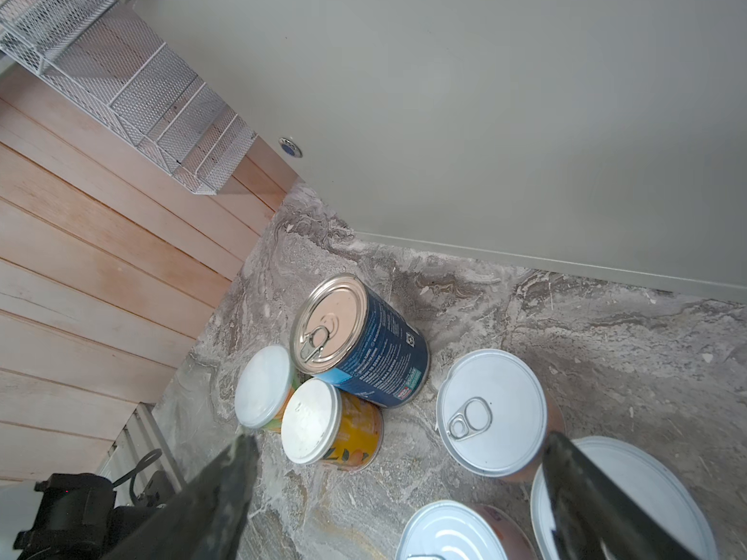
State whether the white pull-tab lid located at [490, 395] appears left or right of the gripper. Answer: right
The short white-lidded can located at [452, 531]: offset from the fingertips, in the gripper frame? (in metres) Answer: right by 0.035 m, down by 0.132 m and forward by 0.043 m
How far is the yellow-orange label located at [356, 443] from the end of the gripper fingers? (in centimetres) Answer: 21.7 cm
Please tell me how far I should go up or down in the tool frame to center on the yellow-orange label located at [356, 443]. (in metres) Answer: down by 0.173 m
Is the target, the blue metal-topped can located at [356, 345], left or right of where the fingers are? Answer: left
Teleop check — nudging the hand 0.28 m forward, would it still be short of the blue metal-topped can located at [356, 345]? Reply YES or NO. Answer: NO
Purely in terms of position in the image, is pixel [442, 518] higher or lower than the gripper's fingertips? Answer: lower
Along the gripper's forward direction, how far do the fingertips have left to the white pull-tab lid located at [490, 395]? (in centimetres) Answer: 9.6 cm
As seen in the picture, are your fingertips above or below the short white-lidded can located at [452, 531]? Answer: above
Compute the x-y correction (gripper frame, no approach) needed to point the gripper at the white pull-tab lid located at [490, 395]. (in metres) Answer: right by 0.066 m and down by 0.084 m
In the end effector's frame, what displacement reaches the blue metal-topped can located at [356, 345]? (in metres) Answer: left by 0.028 m, down by 0.073 m and forward by 0.131 m
